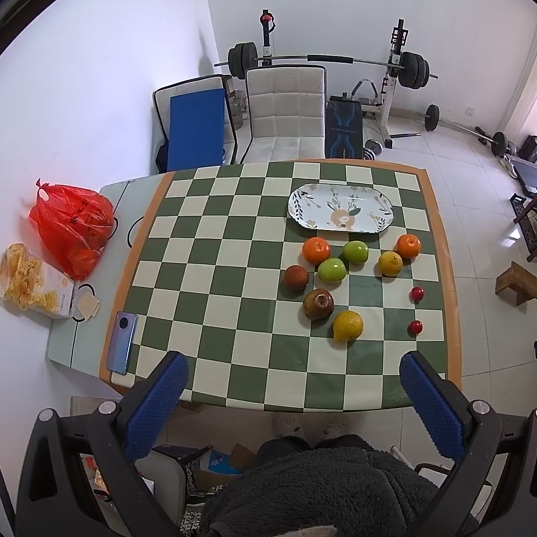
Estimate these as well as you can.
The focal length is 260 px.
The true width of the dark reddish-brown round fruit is 56 millimetres.
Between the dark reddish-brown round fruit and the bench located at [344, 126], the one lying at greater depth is the bench.
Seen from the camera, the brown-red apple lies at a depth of 505 millimetres.
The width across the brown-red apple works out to 64 millimetres.
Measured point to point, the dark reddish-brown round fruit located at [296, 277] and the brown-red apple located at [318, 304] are 79 millimetres apart.
